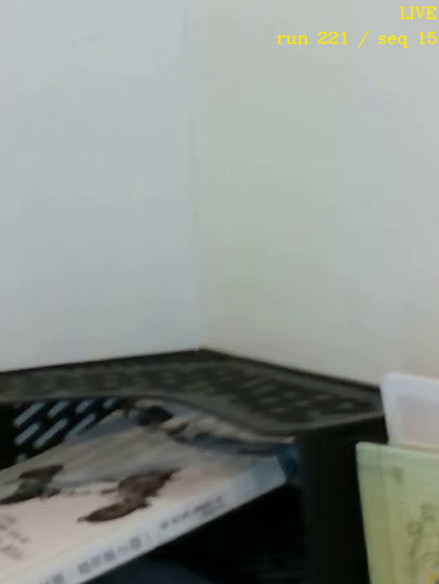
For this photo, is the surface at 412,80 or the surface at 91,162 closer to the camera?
The surface at 412,80.

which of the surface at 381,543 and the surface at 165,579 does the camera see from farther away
The surface at 165,579.

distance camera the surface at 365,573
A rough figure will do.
~0.36 m.

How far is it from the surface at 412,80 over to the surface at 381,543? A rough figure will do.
~0.21 m.

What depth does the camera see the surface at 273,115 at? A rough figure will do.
~0.51 m.

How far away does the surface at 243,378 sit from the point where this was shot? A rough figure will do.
~0.48 m.

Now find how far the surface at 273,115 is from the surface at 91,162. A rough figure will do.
~0.13 m.

